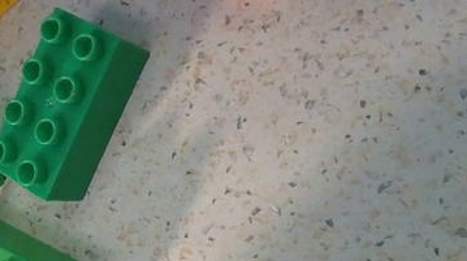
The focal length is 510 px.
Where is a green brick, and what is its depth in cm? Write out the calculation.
Location: (81, 75)
Opposite edges: (27, 187), (100, 29)
Span in pixels = sqrt((100 - 27)**2 + (187 - 29)**2) = 174 px
True span ~ 6.0 cm
Distance = focal length * true span / span in pixels = 510 * 6.0 / 174 = 17.6 cm
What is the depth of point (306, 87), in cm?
17.2
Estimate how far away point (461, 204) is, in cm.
15.5
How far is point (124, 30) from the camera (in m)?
0.195
